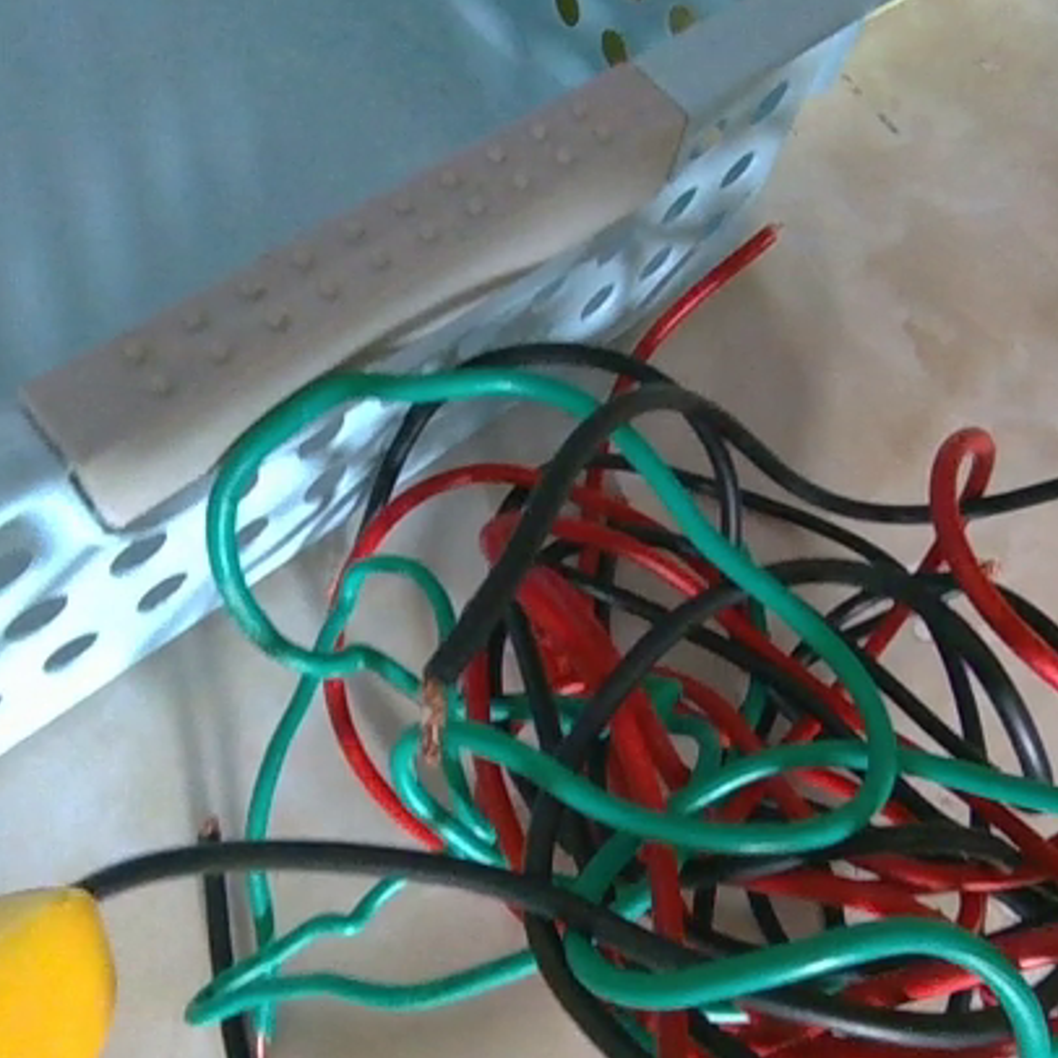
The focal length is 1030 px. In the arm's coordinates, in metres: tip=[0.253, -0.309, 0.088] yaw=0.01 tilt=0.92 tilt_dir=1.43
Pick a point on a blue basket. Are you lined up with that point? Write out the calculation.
Blue basket: at (50, 152)
Going straight down, the gripper lands at: (590, 959)
Offset right in the image ≈ -0.099 m
Offset up in the image ≈ 0.154 m
Image right, in the arm's axes = (cos(yaw), sin(yaw)) = (cos(0.01), sin(0.01)) = (1.000, 0.010)
Image up, in the arm's axes = (-sin(yaw), cos(yaw)) = (-0.010, 1.000)
Move = offset right · image right + offset up · image up = -0.099 · (1.000, 0.010) + 0.154 · (-0.010, 1.000) = (-0.101, 0.153) m
Goal = tip + move = (0.253, -0.309) + (-0.101, 0.153) = (0.152, -0.156) m
Length of the move = √((-0.101)² + 0.153²) = 0.183 m
Lined up (within 0.02 m)? 0.183 ≥ 0.02, so no
